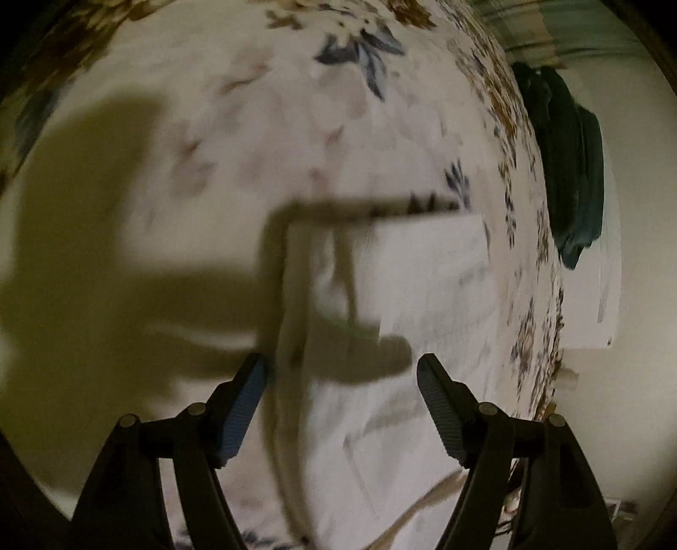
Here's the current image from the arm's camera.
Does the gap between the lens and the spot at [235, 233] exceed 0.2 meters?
no

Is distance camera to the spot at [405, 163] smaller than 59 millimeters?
no

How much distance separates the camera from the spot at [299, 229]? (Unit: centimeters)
10.8 centimeters

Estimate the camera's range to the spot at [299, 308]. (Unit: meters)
0.109 meters

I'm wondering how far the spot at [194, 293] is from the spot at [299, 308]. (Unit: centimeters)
4.5 centimeters

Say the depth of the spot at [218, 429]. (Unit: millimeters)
64 millimeters

